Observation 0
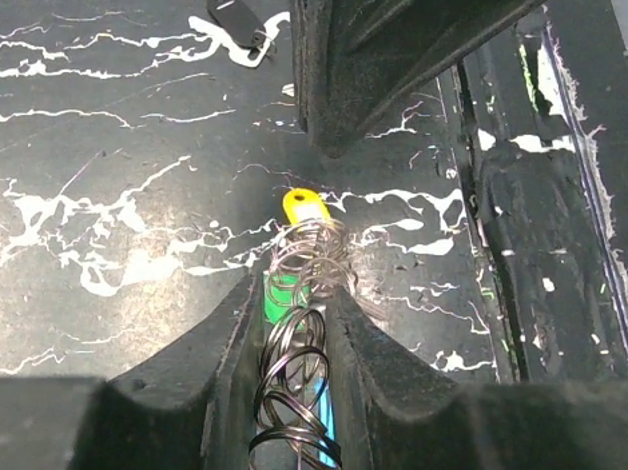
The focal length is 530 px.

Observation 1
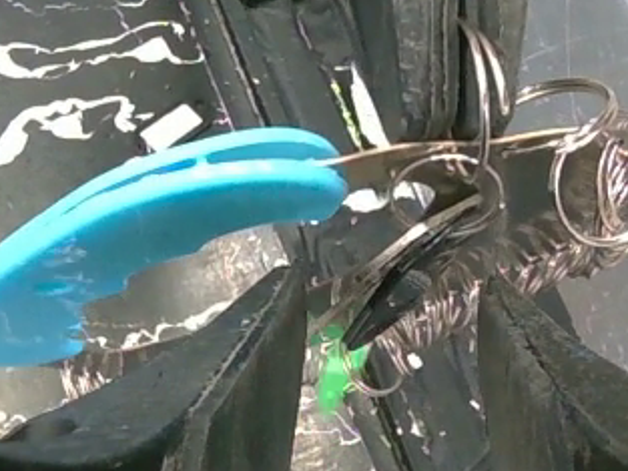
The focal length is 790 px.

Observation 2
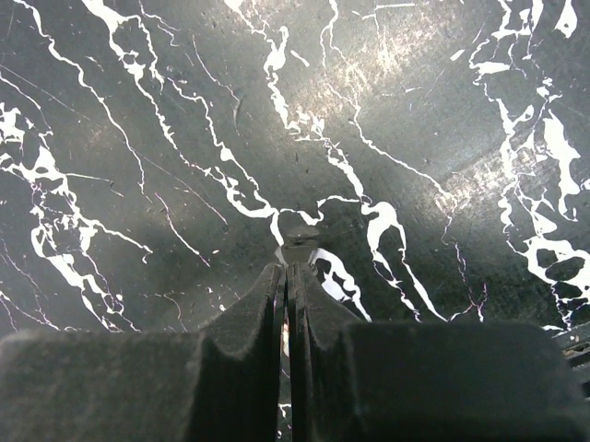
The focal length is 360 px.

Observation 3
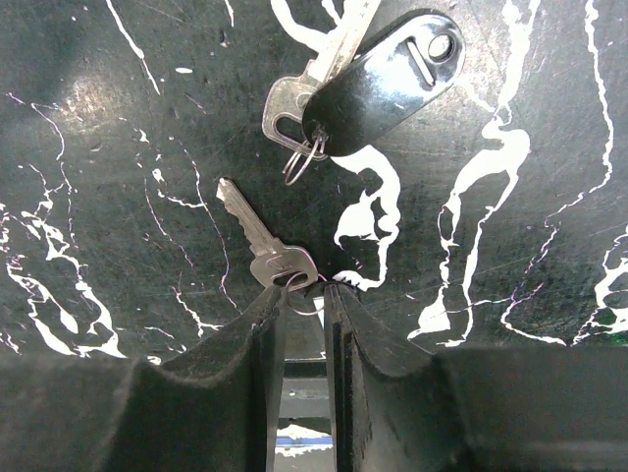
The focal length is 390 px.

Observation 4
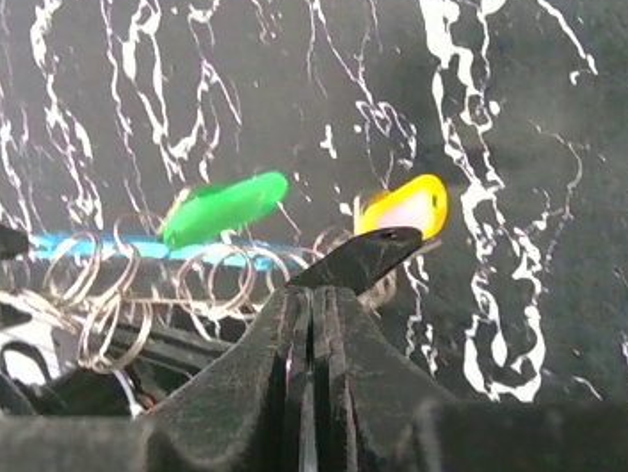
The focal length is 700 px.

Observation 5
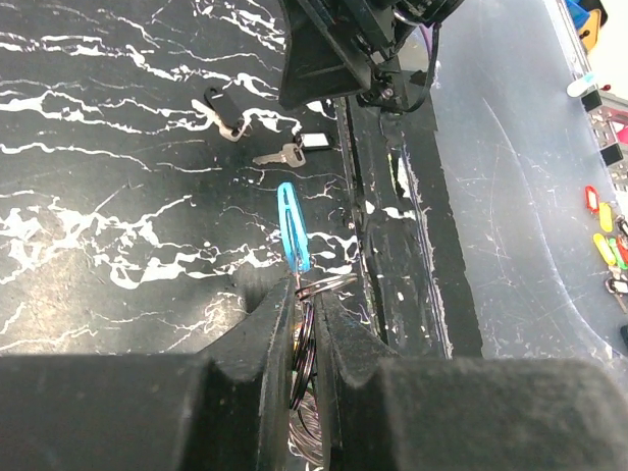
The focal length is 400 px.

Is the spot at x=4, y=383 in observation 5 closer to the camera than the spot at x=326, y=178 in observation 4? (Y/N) Y
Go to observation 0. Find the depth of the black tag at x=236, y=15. 32.4 cm
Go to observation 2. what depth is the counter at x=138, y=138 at 20.9 cm
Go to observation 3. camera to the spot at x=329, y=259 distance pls 14.7 cm
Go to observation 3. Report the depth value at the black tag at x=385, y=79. 10.5 cm
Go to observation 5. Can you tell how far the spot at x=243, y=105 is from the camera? 38.1 cm
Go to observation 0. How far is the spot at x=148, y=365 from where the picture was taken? 8.6 cm
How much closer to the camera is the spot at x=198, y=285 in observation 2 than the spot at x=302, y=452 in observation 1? 15.5 cm
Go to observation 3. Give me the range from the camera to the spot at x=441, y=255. 14.5 cm
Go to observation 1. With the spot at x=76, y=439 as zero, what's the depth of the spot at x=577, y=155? 4.8 cm
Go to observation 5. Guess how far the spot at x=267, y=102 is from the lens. 39.5 cm
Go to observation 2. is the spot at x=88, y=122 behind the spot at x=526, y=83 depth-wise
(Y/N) Y
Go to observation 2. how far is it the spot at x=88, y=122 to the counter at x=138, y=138 3.5 cm
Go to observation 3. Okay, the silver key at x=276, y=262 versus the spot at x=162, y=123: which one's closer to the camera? The spot at x=162, y=123
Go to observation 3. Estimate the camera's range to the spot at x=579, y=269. 14.7 cm
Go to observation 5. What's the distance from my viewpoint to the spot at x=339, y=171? 40.8 cm
